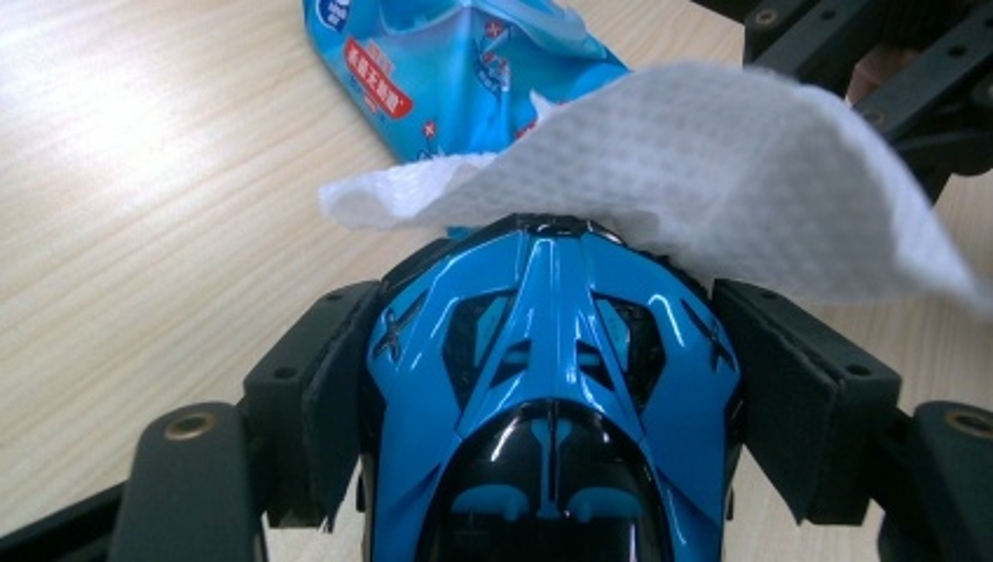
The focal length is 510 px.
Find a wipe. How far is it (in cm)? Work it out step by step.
Pixel: (729, 167)
Endpoints: (657, 251), (687, 63)
Apparent size = √((687 − 657)² + (251 − 63)²) = 190 px
Physical size ≈ 3.0 cm
Distance from the camera = focal length × physical size / apparent size = 510 × 3.0 / 190 = 8.1 cm
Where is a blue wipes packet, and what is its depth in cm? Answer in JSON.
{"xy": [439, 64], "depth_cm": 20.9}
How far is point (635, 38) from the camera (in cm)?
36.8
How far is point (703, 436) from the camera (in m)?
0.076
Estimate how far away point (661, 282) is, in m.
0.081
